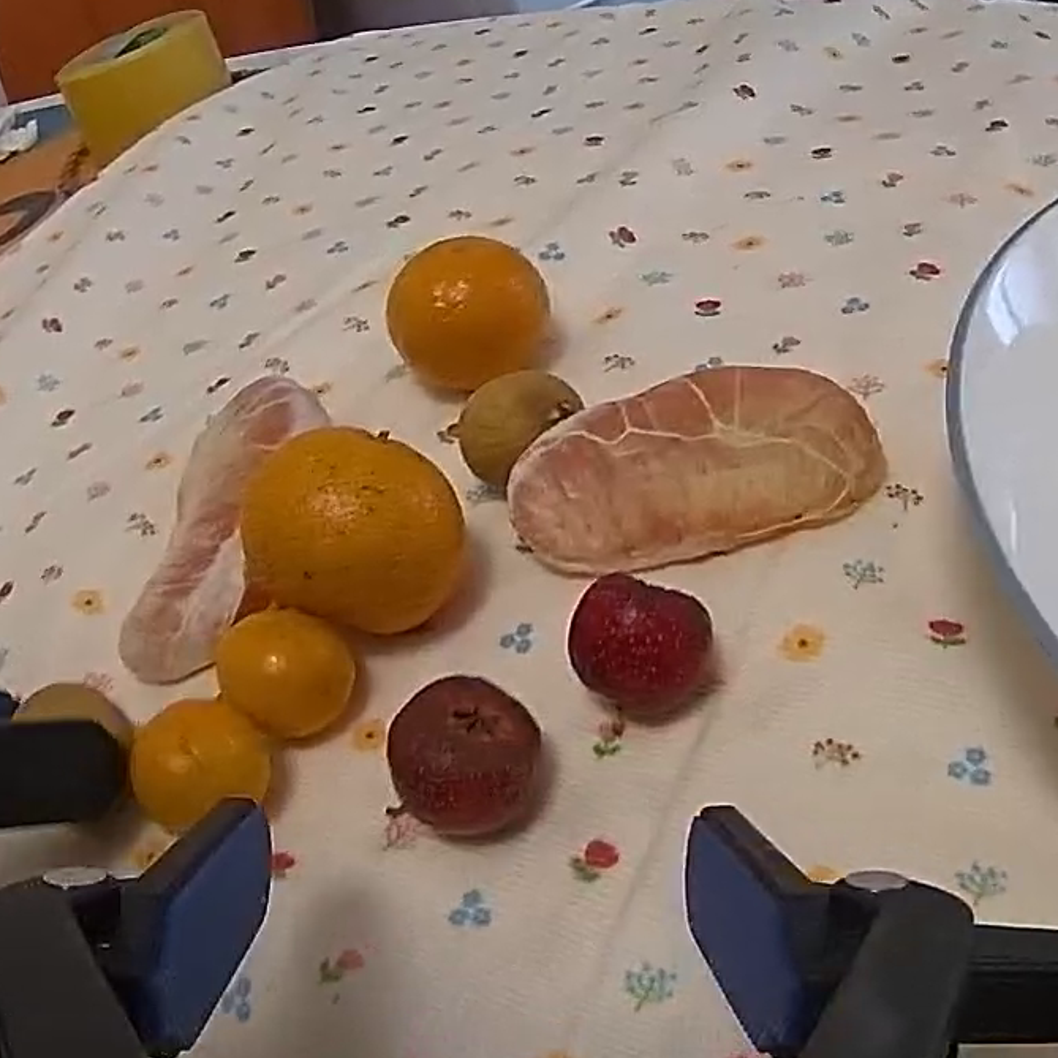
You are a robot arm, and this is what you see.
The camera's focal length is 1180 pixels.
- If a detector's box for the tape roll landed squarely on the green-yellow fruit at column 516, row 408, is the box displaced to the left or right of where it belongs? Answer in JSON.
- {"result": "right"}
- In a frame centered on the tape roll with image x pointing right, is the x coordinate of the small dark red fruit at column 462, row 744 positive or negative? Answer in JSON.
- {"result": "positive"}
- Reading the objects left to right like words in a sentence, does the small yellow round fruit at column 287, row 666 come after or before the green-yellow fruit at column 516, row 408? Answer in JSON.
- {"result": "before"}
- Which side of the small yellow round fruit at column 287, row 666, left or right from the camera's view, is farther from the small dark red fruit at column 462, row 744 for a hand to reach in? Answer in JSON.
- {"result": "left"}
- Would the tape roll need a longer hook than the small yellow round fruit at column 287, row 666 to pull it in to the camera? Answer in JSON.
- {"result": "yes"}
- Sweeping a ruler's edge bottom-to-top across the picture, which object does it meet first, the tape roll or the small dark red fruit at column 462, row 744? Answer in JSON.
- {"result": "the small dark red fruit"}
